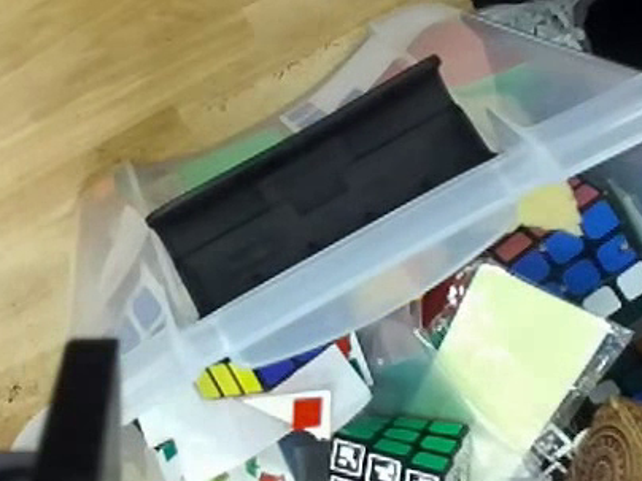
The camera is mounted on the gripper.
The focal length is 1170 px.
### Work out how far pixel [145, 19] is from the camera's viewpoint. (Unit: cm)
It's 60.0 cm away.

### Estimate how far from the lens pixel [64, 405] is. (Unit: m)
It's 0.134 m away.

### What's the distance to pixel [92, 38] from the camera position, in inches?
Estimated at 23.5 in.

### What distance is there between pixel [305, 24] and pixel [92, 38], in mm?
They're about 113 mm apart.

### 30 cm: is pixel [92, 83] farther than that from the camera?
yes

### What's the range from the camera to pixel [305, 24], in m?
I'd estimate 0.622 m.

